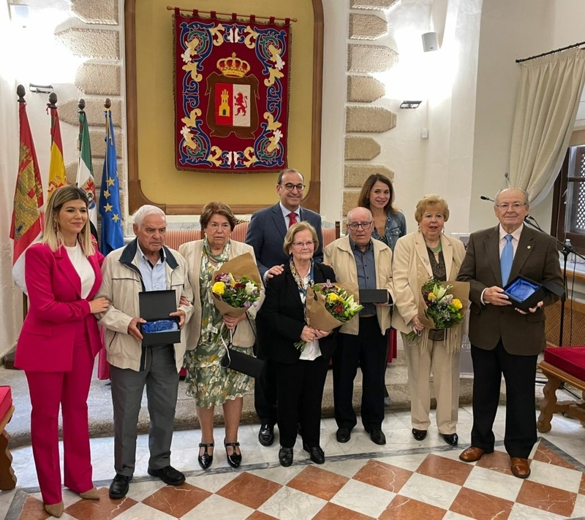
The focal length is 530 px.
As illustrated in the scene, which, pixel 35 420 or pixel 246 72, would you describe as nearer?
pixel 35 420

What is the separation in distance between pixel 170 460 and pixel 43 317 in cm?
128

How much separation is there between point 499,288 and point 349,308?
84 cm

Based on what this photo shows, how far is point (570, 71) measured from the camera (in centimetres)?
487

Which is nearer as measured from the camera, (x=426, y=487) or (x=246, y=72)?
(x=426, y=487)

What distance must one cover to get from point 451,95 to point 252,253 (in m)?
3.38

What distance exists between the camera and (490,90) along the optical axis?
5.28m

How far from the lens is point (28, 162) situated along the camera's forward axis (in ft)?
14.0

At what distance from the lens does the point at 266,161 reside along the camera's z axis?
555cm

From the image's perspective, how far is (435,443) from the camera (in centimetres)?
343

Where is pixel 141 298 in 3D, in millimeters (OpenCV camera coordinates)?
(-736, 187, 2572)

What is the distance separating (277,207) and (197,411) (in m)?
1.35

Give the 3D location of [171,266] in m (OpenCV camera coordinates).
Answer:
(-0.63, 0.04, 2.74)

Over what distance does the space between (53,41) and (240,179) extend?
6.98ft

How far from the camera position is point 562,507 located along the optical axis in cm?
277

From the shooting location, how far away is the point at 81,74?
4.84m

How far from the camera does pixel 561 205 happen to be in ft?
17.9

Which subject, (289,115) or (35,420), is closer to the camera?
(35,420)

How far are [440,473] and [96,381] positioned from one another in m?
2.74

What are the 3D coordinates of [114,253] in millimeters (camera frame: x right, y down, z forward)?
(-895, -35, 2654)

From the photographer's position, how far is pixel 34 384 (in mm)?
2486
